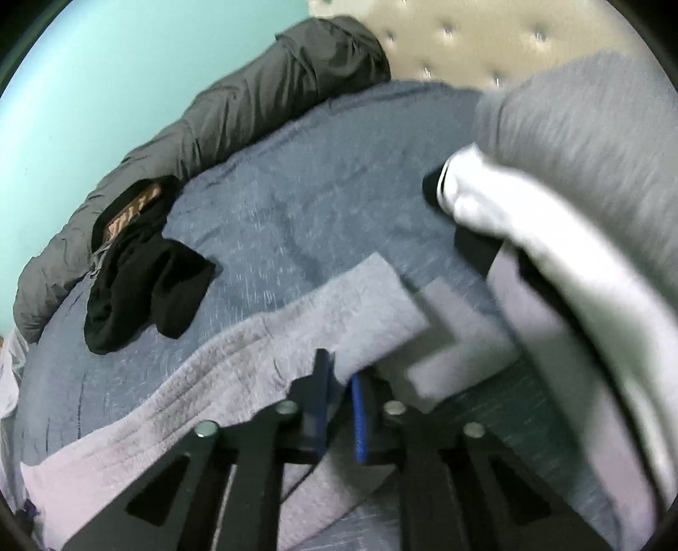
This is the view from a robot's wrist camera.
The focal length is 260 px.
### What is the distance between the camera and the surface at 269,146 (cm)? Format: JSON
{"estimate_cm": 49.5}

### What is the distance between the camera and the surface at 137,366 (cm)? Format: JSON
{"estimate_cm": 23.8}

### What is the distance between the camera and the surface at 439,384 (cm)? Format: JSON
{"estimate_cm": 12.9}

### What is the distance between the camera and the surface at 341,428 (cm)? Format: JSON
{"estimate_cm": 12.7}

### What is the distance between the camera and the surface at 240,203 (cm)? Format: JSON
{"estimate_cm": 37.1}

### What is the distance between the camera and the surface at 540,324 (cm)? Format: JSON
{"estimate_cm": 10.6}

